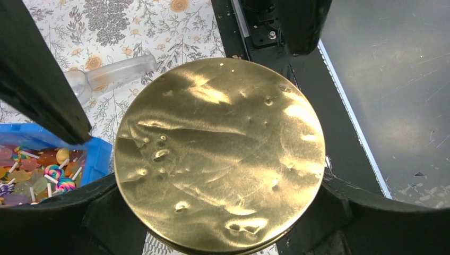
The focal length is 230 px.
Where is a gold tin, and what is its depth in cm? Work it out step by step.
Position in the image: (219, 152)
Edge pixels: (114, 156), (324, 156)
Apparent size = 324 - 114 = 210 px
True size ≈ 7.9 cm
Distance = focal length * true size / apparent size = 230 * 7.9 / 210 = 8.7 cm
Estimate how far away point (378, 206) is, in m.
0.064
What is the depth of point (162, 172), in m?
0.082
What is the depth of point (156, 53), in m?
0.421
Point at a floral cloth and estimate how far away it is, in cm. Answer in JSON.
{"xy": [98, 32], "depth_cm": 44.8}
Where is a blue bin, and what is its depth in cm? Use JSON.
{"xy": [25, 135], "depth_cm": 26.6}
